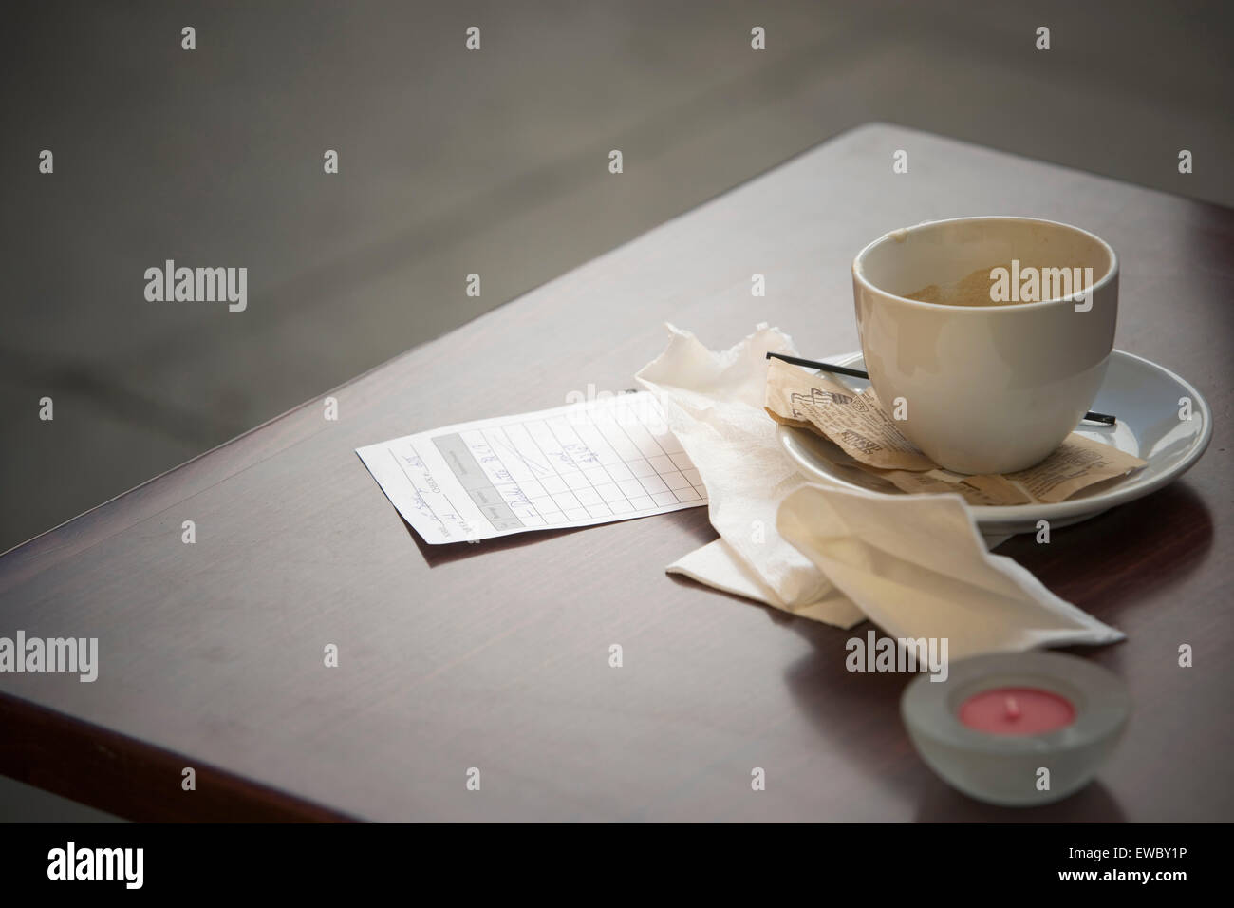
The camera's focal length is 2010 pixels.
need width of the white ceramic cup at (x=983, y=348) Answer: 9.4 centimetres
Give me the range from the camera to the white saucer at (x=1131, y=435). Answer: 76.6 centimetres
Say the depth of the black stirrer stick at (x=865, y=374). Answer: 79.6 centimetres
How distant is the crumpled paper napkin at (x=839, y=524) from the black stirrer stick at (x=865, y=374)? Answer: 12.8 centimetres
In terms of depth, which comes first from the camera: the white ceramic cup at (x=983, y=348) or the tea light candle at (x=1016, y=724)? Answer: the tea light candle
